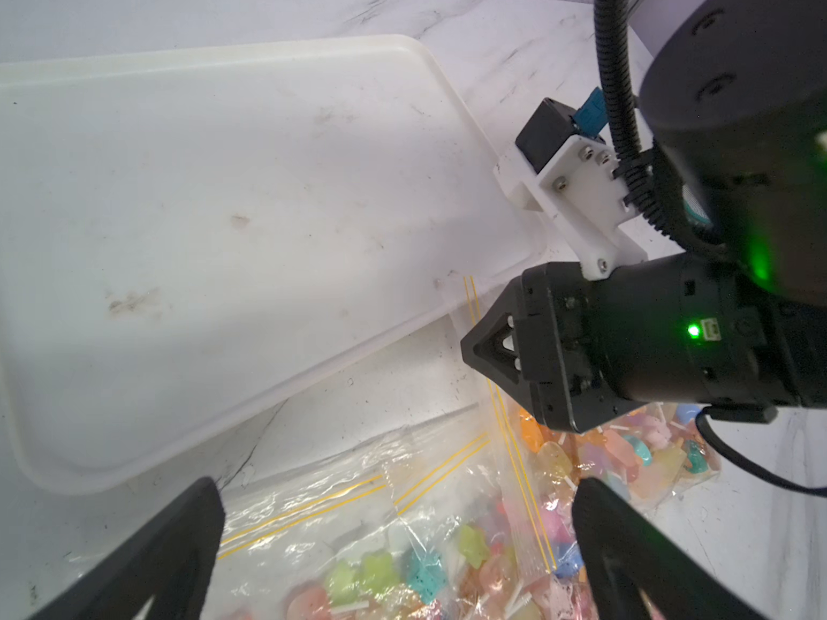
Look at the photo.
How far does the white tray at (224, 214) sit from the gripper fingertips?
approximately 22.6 cm
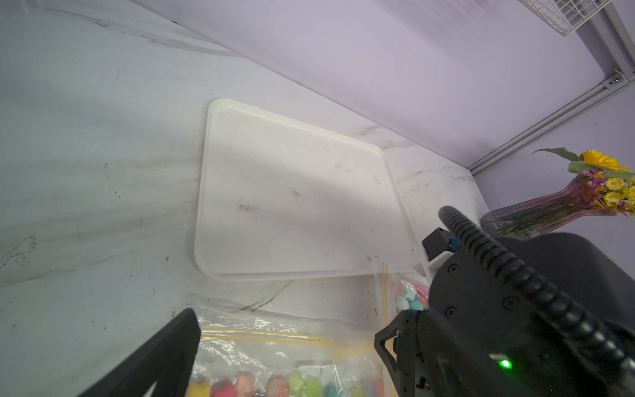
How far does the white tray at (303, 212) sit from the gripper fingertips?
approximately 24.3 cm
